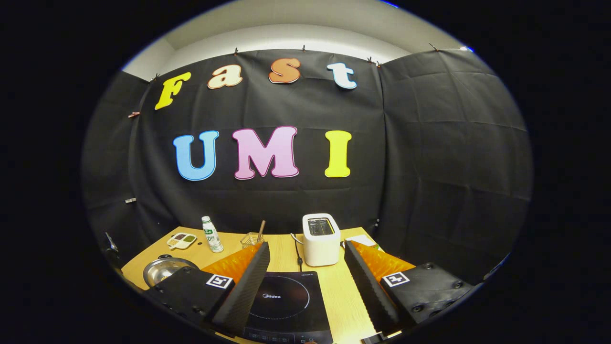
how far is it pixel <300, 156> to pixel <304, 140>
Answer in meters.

Approximately 0.115 m

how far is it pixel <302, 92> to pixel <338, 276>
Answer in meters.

Approximately 1.089 m

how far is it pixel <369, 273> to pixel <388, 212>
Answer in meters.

Approximately 1.034 m

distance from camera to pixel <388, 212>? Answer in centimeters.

Approximately 93.5 cm

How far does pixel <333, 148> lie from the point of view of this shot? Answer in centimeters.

Approximately 90.4 cm

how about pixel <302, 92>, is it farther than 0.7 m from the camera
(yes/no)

Yes

